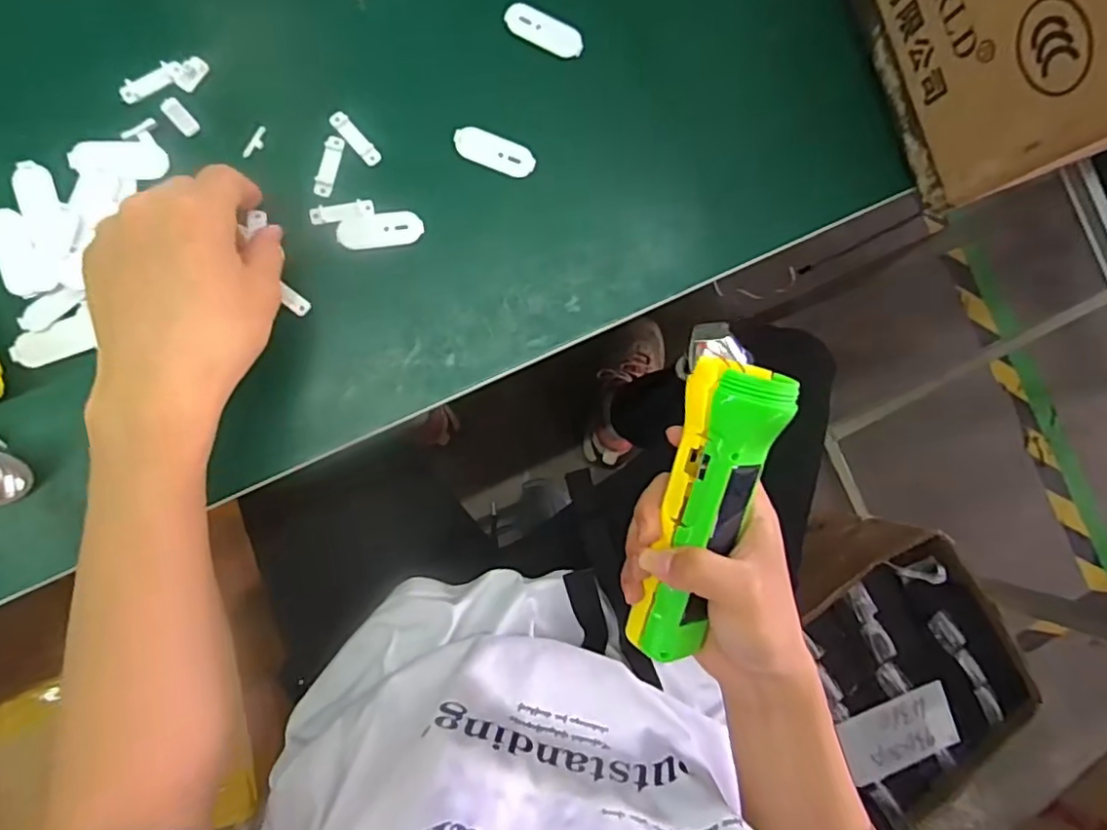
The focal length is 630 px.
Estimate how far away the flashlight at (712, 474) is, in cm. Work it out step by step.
Edges: (728, 325), (653, 660)
Actual span ≈ 18.5 cm
Span in the image = √((728 - 653)² + (660 - 325)²) = 343 px
Distance = focal length × actual span / span in the image = 630 × 18.5 / 343 = 34.0 cm
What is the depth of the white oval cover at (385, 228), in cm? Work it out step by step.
Edges: (335, 236), (424, 226)
Actual span ≈ 5.3 cm
Span in the image = √((424 - 335)² + (236 - 226)²) = 90 px
Distance = focal length × actual span / span in the image = 630 × 5.3 / 90 = 37.1 cm
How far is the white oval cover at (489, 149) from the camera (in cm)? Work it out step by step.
Edges: (453, 136), (535, 169)
Actual span ≈ 5.4 cm
Span in the image = √((535 - 453)² + (169 - 136)²) = 88 px
Distance = focal length × actual span / span in the image = 630 × 5.4 / 88 = 38.7 cm
